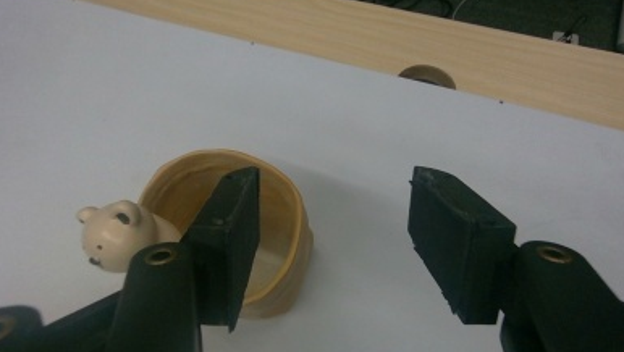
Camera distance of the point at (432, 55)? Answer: The distance between the lens and the point at (432, 55) is 30 centimeters.
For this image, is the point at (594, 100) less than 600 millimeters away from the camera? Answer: Yep
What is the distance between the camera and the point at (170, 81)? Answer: The distance between the lens and the point at (170, 81) is 28 centimeters.
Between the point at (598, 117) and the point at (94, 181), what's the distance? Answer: From the point at (598, 117) to the point at (94, 181) it is 37 centimeters.
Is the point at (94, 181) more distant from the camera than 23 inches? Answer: Nope
